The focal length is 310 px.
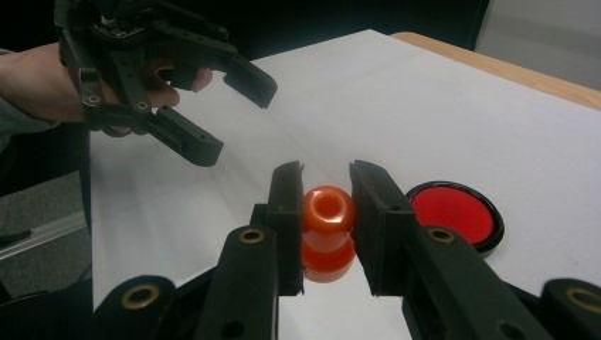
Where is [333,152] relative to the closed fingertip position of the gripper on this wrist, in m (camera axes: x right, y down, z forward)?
(0.025, -0.024, 0.198)

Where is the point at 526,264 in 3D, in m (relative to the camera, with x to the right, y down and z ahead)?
(0.151, 0.063, 0.203)

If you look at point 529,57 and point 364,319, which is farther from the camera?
point 529,57

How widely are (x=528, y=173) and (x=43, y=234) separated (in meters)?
1.452

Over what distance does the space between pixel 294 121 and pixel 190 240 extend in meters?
0.181

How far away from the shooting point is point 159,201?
0.272m

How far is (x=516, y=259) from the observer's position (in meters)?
0.206

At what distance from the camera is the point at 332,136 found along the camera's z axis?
33.0cm

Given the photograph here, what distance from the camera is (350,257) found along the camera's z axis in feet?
0.338

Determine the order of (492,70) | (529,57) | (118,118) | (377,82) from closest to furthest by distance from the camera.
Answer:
(118,118) < (377,82) < (492,70) < (529,57)

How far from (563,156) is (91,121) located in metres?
0.372

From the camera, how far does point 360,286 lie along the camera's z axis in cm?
19.9

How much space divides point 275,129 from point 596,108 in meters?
0.381

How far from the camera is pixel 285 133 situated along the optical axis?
0.341 metres

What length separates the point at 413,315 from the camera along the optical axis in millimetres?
70

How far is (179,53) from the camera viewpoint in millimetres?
214

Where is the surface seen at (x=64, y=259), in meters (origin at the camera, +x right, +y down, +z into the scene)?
(-0.806, 0.310, 1.047)

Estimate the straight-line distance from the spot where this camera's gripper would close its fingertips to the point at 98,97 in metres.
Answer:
0.128

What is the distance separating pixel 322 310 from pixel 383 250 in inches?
5.22

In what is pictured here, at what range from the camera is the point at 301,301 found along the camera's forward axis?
7.67 inches

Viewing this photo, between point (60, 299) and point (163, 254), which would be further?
point (60, 299)

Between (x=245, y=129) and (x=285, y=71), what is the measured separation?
15.8 centimetres

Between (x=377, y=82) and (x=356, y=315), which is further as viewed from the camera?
(x=377, y=82)

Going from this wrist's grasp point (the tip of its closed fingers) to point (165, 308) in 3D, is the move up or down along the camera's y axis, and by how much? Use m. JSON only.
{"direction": "down", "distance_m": 0.018}

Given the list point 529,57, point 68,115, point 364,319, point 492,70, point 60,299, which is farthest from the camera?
point 529,57

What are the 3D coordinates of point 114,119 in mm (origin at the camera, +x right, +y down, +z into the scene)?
(-99, -27, 163)

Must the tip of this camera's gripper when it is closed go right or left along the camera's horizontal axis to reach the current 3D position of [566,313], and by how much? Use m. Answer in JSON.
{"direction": "right", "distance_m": 0.036}
